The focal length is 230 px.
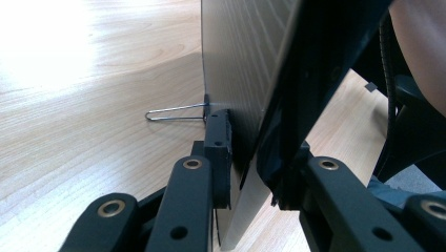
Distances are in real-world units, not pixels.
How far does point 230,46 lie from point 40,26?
0.301 metres

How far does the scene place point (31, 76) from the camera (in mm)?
241

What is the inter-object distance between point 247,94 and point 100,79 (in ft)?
0.819

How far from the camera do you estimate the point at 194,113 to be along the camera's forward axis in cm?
29.5

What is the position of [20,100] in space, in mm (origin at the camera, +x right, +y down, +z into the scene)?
(-199, -25, 222)

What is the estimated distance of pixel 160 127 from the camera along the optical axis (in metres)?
0.263

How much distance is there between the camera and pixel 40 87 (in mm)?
237

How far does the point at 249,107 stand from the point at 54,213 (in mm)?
192

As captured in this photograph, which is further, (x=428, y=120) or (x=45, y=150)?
(x=428, y=120)

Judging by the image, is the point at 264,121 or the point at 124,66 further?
the point at 124,66

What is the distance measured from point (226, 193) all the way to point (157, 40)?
1.076 ft

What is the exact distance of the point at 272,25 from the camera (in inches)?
2.23

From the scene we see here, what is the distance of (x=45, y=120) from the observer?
220 millimetres

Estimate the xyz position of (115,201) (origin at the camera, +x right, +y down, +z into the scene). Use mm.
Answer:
(-29, 21, 62)

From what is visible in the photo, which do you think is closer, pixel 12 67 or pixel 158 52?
pixel 12 67

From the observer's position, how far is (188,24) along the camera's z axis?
41.4cm

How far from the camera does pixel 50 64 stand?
0.846ft

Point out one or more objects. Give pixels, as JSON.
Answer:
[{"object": "thin wire clip", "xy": [174, 113]}]
